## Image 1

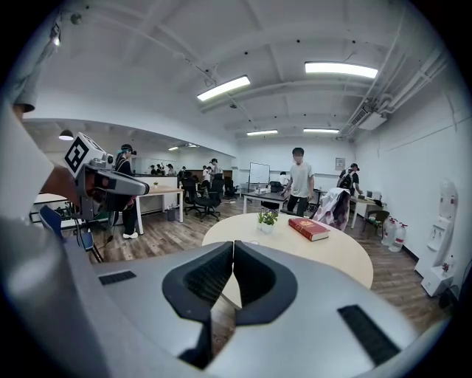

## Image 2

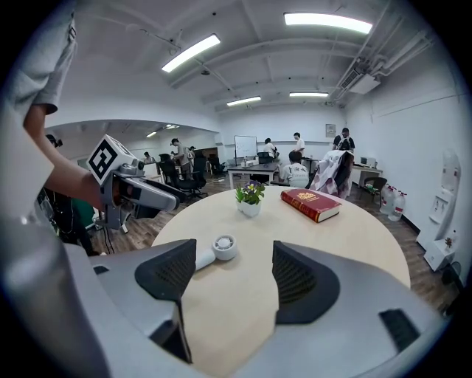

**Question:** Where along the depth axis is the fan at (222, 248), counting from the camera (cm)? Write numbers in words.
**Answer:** twenty-eight centimetres

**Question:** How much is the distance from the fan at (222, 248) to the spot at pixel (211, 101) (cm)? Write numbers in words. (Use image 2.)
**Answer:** five hundred thirty-four centimetres

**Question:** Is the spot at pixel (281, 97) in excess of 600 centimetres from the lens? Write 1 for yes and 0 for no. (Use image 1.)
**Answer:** 0

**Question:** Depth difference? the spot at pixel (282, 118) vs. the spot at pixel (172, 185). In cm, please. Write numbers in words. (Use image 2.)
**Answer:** one hundred sixty-six centimetres

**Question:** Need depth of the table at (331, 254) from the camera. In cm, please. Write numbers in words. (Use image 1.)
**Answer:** forty-three centimetres

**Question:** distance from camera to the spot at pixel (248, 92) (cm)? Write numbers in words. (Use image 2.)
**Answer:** three hundred forty-seven centimetres

